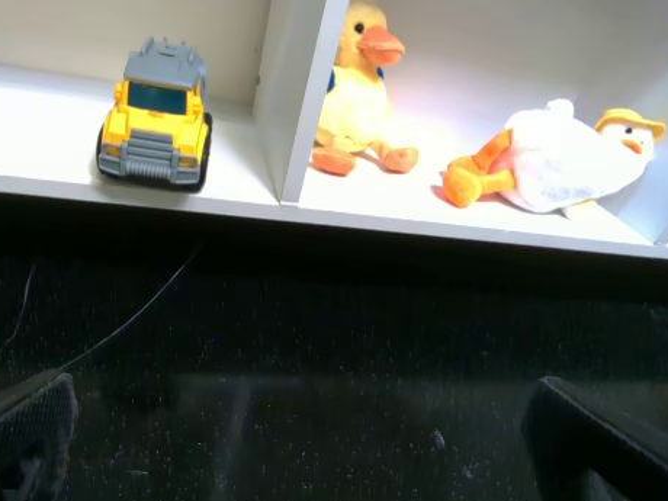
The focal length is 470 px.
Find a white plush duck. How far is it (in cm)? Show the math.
Location: (554, 161)
Opposite edges: (540, 109), (568, 205)
Size in the image = √((568 - 540)² + (205 - 109)²) = 100 px
Physical size ≈ 7.7 cm
Depth = focal length · physical size / size in the image = 470 · 7.7 / 100 = 36.2 cm
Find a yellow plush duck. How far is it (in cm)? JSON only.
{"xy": [357, 108], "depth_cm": 35.6}
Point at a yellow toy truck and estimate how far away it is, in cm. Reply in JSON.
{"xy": [154, 137], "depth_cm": 25.2}
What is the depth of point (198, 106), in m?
0.273
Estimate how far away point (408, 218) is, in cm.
32.0
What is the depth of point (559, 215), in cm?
37.7
